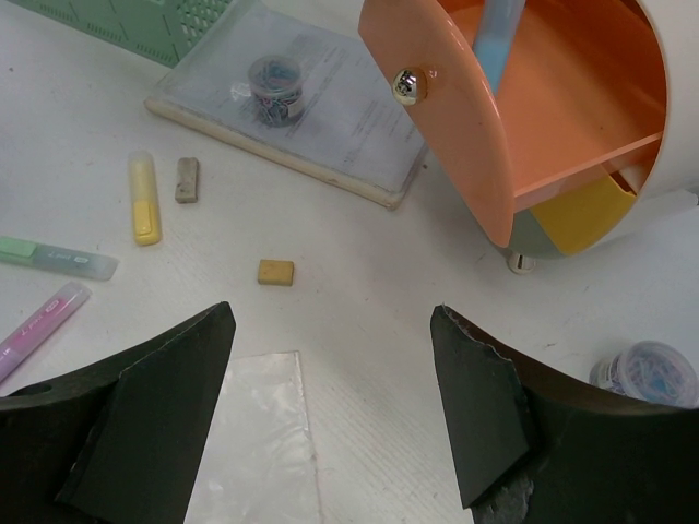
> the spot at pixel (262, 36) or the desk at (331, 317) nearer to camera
the desk at (331, 317)
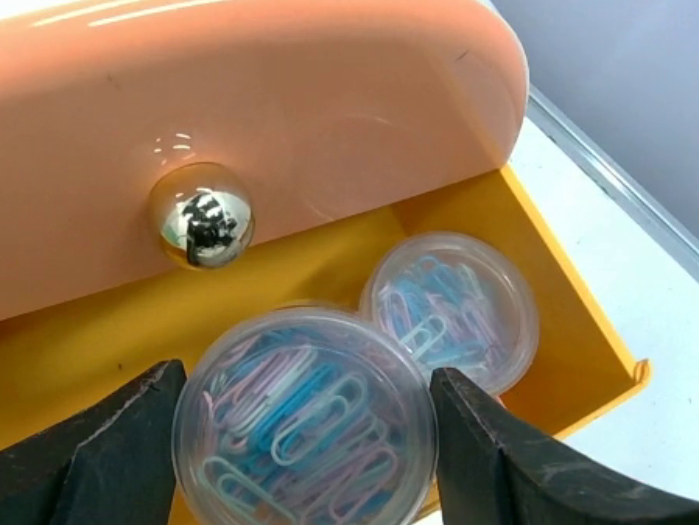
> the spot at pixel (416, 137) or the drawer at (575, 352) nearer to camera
the spot at pixel (416, 137)
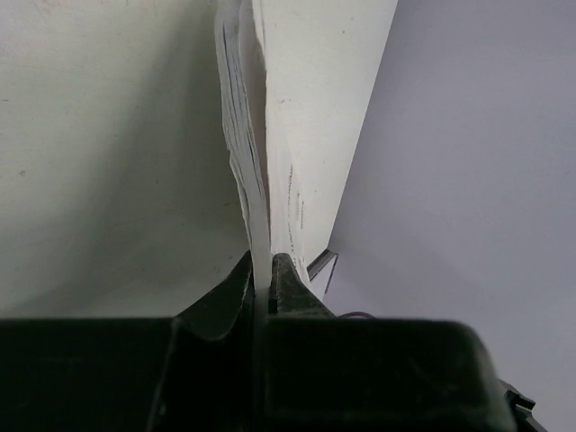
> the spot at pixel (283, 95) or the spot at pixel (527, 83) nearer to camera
the spot at pixel (283, 95)
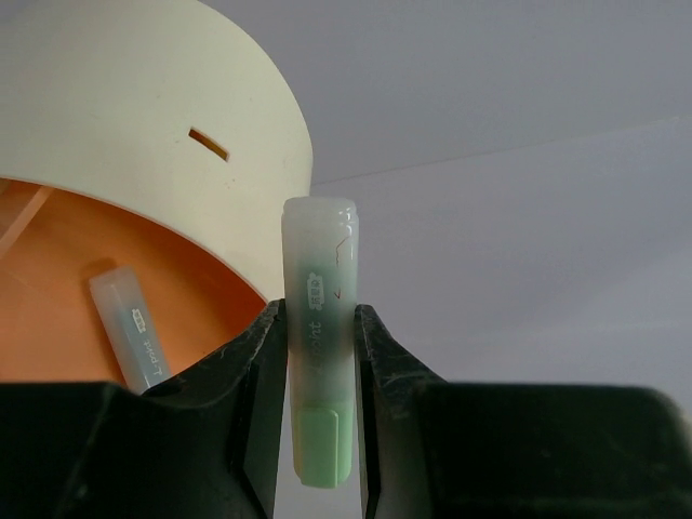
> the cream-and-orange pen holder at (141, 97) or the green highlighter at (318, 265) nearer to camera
the green highlighter
